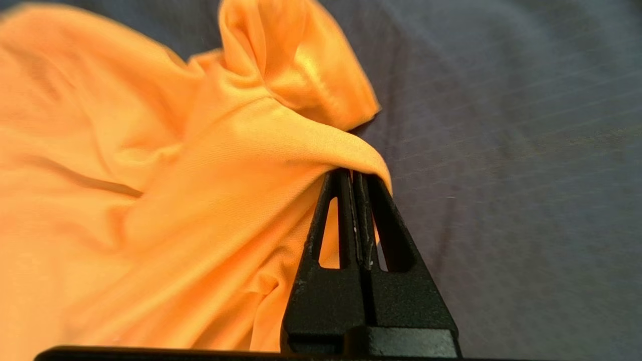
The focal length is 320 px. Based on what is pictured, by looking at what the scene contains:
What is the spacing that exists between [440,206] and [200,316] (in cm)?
12.9

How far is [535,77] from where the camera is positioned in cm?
15.7

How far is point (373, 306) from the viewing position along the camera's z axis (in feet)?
0.236

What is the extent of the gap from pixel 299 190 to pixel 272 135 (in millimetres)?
26

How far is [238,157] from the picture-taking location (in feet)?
0.444

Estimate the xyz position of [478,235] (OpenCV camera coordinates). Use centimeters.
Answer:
(8.0, 2.7, 16.5)

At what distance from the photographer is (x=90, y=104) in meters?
0.154

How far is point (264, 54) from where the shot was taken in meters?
0.140

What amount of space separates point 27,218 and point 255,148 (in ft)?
0.426

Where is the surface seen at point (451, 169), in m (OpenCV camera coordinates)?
(0.065, -0.007, 0.164)

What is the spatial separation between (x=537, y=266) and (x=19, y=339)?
276mm

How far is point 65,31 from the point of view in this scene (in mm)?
146

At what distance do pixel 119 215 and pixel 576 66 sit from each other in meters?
0.234

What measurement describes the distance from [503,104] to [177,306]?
187 millimetres

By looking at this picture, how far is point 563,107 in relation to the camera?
0.157 metres

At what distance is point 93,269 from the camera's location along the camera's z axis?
0.161 meters

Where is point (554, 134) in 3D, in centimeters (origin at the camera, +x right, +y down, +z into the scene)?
(11.4, -2.4, 15.8)

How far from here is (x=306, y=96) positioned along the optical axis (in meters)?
0.143
